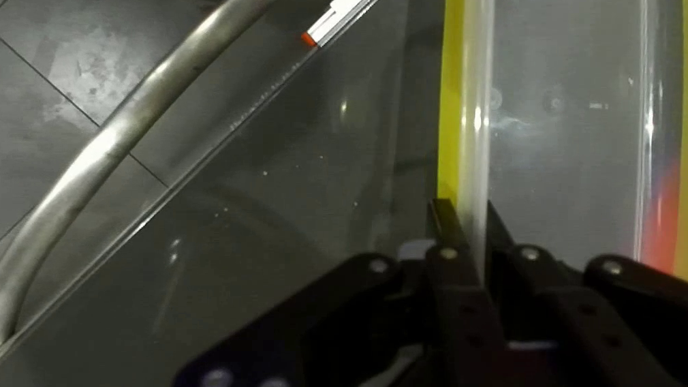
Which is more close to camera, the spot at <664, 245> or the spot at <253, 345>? the spot at <253, 345>
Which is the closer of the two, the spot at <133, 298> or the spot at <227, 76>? the spot at <133, 298>
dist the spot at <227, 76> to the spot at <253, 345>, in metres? 0.972 m
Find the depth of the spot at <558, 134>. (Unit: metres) 0.205 m
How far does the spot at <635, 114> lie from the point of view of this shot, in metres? 0.203 m
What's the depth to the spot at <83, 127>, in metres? 0.998 m
